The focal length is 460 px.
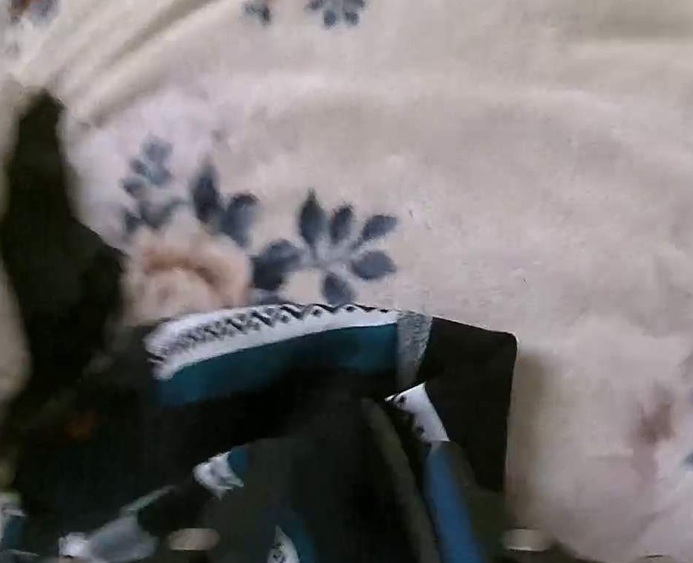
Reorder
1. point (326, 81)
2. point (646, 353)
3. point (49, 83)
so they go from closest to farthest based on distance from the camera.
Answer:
point (646, 353), point (326, 81), point (49, 83)

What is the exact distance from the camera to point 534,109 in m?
0.169

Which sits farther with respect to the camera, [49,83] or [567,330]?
[49,83]

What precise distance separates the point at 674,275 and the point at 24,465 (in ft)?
1.405

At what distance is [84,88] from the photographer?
0.276m

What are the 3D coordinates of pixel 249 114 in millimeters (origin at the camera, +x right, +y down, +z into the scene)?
(-50, -87, 218)

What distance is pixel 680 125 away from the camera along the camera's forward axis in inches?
5.73

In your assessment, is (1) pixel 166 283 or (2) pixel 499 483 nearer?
(2) pixel 499 483

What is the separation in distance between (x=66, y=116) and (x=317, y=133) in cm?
22.4

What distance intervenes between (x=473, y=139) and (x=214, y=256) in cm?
13.5

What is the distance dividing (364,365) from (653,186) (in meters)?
0.139

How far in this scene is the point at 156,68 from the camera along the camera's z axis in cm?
24.5

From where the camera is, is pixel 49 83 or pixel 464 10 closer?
pixel 464 10

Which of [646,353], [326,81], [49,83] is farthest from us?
[49,83]

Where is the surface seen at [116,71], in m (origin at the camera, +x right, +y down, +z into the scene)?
(-0.160, -0.149, 0.262)

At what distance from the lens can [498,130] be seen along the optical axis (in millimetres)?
174

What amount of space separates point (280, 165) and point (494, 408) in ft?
0.471

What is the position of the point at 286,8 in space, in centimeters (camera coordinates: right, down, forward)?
(-3.4, -14.9, 21.2)

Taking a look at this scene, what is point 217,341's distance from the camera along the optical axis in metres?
0.193

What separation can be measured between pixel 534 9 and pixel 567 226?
0.106 m

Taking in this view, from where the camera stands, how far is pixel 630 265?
152mm

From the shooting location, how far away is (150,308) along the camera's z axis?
0.781ft

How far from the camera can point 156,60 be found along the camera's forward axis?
0.246 metres
